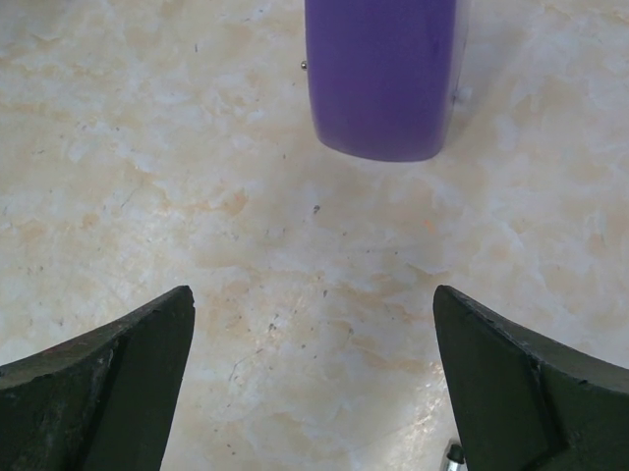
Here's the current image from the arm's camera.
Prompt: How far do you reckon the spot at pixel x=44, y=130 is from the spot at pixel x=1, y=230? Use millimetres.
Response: ~83 mm

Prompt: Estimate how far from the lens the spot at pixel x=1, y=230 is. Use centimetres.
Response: That's 32.7 cm.

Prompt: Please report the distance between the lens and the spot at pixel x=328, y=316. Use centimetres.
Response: 27.6 cm from the camera.

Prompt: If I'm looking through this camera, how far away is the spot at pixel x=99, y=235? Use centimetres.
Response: 31.2 cm from the camera.

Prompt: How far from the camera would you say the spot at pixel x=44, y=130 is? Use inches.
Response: Roughly 13.2 in.

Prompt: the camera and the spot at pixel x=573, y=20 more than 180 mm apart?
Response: Yes.

